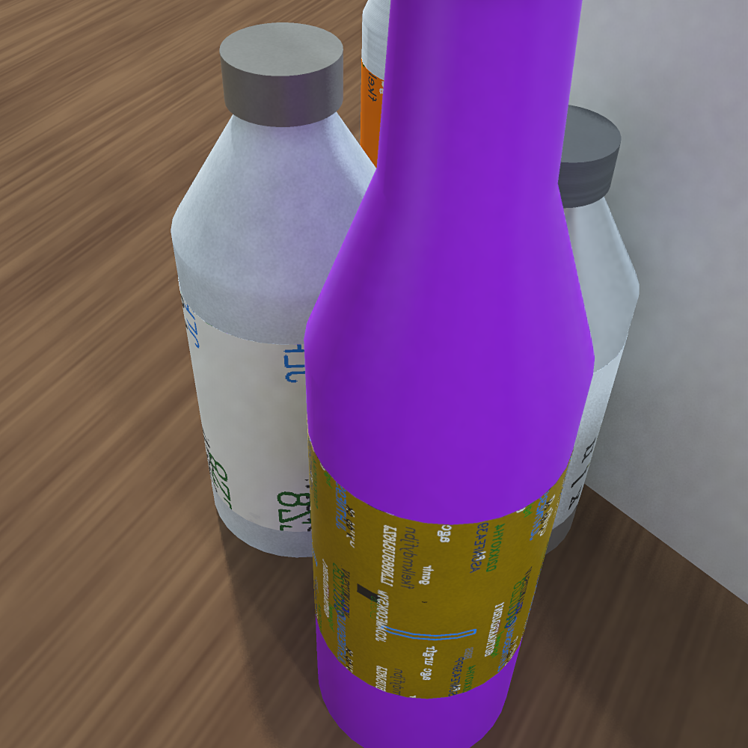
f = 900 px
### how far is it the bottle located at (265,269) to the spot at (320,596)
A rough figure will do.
~85 mm

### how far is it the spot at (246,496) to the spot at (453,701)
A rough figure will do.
~97 mm

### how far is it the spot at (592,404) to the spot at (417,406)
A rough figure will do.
~116 mm

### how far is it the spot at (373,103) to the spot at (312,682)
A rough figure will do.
~221 mm

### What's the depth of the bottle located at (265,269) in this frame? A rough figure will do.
~228 mm

